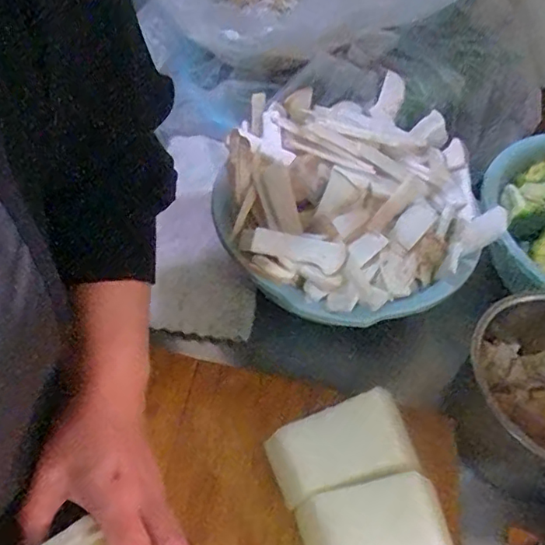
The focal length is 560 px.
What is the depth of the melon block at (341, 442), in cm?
37.1
